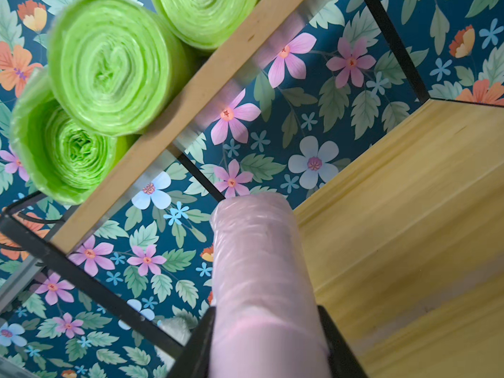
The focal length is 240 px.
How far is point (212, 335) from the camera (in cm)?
8.0
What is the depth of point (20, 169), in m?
0.41
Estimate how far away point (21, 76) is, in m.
0.35
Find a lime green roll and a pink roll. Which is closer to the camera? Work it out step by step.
Lime green roll: pixel (121, 65), depth ≈ 9.4 cm
Pink roll: pixel (261, 326), depth ≈ 7.1 cm
Compare the depths: 7.1 < 9.4
Closer: pink roll
